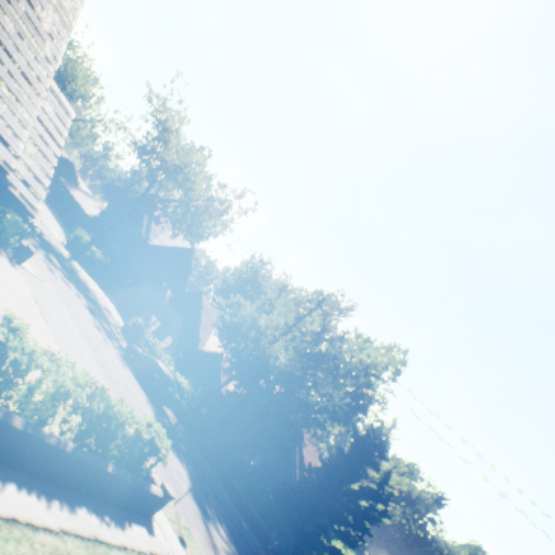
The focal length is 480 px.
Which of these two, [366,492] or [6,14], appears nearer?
[6,14]

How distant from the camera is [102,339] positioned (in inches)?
1071

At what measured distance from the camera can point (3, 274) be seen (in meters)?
17.5

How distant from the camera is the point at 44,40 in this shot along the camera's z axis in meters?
9.77

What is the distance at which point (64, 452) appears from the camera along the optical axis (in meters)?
9.69

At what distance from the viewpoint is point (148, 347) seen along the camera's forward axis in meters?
36.1

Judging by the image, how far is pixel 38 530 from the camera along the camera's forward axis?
810 centimetres

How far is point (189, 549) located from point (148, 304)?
35.9 meters

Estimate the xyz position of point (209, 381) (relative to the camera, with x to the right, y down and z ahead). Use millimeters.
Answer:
(-6311, 9158, 43036)

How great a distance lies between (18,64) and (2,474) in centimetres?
782

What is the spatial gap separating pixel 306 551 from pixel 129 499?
789 inches

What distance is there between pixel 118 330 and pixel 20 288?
18034mm

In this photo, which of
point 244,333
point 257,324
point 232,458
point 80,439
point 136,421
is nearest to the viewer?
point 80,439

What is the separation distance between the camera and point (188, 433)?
31.6 meters

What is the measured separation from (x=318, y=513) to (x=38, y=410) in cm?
2433

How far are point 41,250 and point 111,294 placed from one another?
918 inches

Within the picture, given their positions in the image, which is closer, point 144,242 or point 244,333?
point 244,333

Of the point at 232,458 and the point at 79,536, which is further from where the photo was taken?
the point at 232,458

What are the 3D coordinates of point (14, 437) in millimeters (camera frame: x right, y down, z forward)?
(-4868, 2949, 8457)

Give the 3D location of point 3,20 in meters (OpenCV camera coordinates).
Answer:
(-5.36, -5.03, 8.49)

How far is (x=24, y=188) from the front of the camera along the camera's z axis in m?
9.13

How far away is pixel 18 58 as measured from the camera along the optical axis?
29.0 ft

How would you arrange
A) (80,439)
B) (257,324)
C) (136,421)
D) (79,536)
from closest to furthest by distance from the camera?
(79,536)
(80,439)
(136,421)
(257,324)
